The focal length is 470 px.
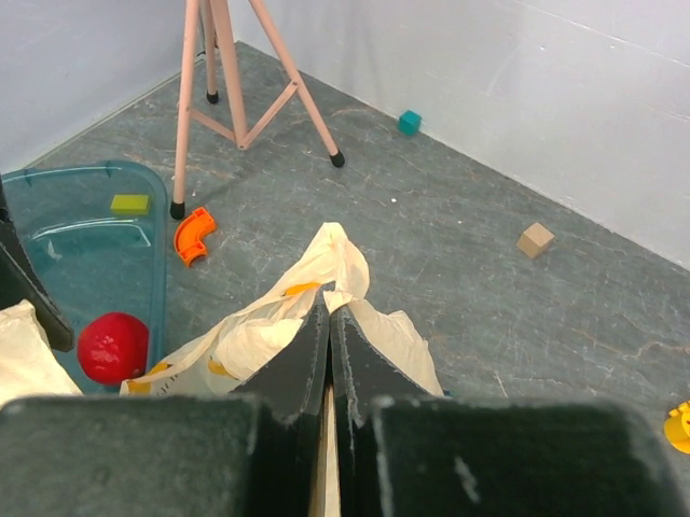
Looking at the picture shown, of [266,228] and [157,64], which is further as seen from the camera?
[157,64]

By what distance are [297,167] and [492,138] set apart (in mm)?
291

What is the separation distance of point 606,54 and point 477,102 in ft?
0.575

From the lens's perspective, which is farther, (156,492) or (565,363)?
(565,363)

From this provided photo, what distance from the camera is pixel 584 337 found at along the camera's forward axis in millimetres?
563

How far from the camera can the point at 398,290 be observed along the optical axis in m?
0.589

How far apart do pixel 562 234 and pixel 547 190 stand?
0.077 m

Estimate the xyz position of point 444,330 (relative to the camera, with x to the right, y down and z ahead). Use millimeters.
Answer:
(120, 86, 561)

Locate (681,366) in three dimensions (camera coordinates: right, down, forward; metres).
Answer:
(0.394, 0.127, 0.547)

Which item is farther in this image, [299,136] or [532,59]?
[299,136]

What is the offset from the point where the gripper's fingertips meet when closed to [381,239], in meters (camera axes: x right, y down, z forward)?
(0.053, -0.043, 0.484)

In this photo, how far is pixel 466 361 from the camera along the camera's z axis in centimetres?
54.0

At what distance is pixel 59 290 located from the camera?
1.871 feet

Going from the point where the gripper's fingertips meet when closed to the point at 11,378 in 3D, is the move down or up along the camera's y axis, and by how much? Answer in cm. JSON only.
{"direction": "down", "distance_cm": 3.6}

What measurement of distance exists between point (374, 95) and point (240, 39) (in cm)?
31.9

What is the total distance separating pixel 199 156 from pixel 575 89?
523mm

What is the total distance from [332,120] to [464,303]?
37.8 centimetres

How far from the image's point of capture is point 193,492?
1.17 inches

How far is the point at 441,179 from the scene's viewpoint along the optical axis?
2.300ft

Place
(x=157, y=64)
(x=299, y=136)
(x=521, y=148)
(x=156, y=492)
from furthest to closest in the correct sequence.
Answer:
1. (x=157, y=64)
2. (x=299, y=136)
3. (x=521, y=148)
4. (x=156, y=492)

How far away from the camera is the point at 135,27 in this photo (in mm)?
792

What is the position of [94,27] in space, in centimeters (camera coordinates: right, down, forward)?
(-40.3, -37.2, 73.6)

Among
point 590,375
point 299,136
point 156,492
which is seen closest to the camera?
point 156,492

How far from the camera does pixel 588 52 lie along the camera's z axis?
53.6 cm

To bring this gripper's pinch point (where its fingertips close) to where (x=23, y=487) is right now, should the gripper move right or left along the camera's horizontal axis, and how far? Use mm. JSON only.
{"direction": "left", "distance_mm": 17}

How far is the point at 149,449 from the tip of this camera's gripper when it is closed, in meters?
0.118

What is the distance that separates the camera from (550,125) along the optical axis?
619 millimetres
